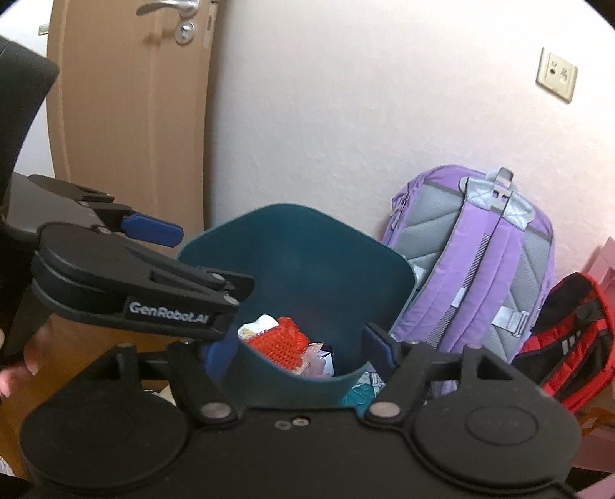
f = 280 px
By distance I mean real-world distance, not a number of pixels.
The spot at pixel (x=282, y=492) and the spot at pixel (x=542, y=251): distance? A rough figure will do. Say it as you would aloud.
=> five hundred thirty-eight millimetres
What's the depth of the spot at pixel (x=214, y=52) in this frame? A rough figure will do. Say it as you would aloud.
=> five hundred seventy millimetres
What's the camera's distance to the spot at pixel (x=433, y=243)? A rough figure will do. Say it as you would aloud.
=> four hundred forty-nine millimetres
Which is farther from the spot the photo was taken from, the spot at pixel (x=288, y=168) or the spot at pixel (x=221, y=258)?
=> the spot at pixel (x=288, y=168)
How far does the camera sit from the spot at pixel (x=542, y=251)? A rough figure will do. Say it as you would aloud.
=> three hundred sixty-seven millimetres
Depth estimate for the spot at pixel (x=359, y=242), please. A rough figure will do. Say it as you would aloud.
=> three hundred seventy-seven millimetres
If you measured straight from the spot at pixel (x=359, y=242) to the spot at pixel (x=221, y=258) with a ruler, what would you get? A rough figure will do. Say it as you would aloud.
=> one hundred eighty millimetres
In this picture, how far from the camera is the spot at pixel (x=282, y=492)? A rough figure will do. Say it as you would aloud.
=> thirty-five millimetres
